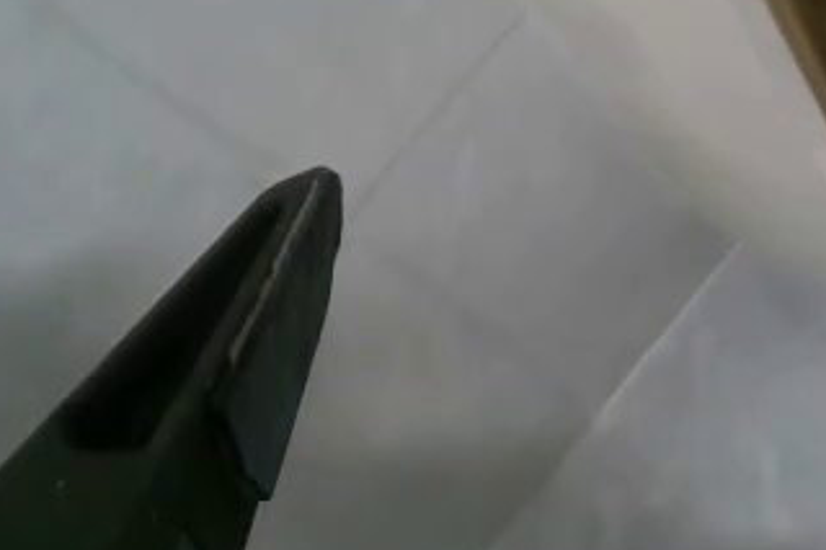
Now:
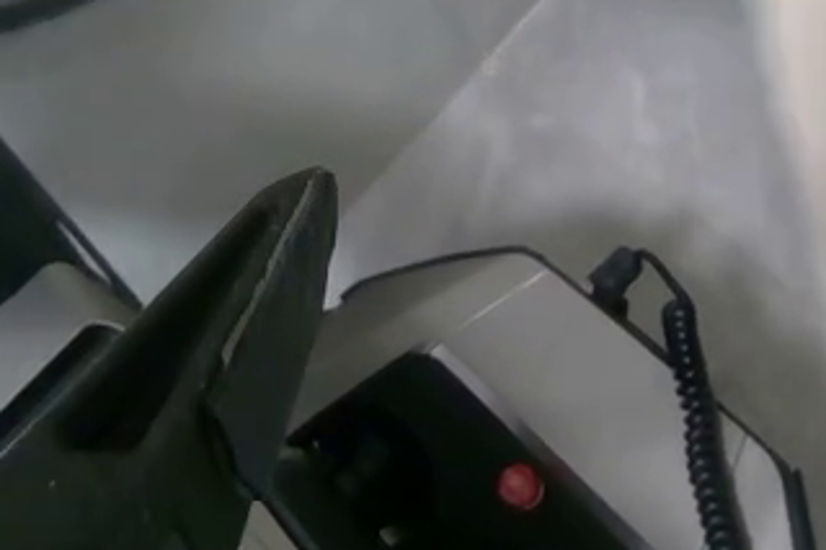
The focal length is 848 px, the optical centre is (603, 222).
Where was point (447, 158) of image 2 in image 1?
[556, 531]
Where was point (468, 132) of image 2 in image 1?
[579, 500]
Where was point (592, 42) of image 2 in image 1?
[715, 396]
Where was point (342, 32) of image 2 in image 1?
[434, 410]
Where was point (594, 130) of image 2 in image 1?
[721, 513]
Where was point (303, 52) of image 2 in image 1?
[391, 439]
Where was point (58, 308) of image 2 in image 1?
out of view
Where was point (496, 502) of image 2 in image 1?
out of view
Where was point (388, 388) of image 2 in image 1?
out of view
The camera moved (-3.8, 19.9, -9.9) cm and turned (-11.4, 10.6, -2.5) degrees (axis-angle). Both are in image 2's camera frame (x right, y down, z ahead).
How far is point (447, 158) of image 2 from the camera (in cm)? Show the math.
In image 1: (556, 531)
Lens distortion: small
With the camera's turn undone = (556, 531) rotated by (11.4, -10.6, 2.5) degrees = (392, 350)
Disparity in y = 350 - 158 = 192 px
Pixels from centre = 350 - 222 = 128 px
Depth = (focal length · move down - pixels from centre · move ahead) / disparity = (848 · 19.9 - 128 · (-9.9)) / 192 = (16875.2 - (-1267.2)) / 192 = 18142.4 / 192 = 94.5 cm
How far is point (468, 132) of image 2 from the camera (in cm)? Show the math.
In image 1: (579, 500)
Lens distortion: small
With the camera's turn undone = (579, 500) rotated by (11.4, -10.6, 2.5) degrees = (415, 322)
Disparity in y = 322 - 132 = 190 px
Pixels from centre = 322 - 222 = 100 px
Depth = (focal length · move down - pixels from centre · move ahead) / disparity = (848 · 19.9 - 100 · (-9.9)) / 190 = (16875.2 - (-990)) / 190 = 17865.2 / 190 = 94.0 cm
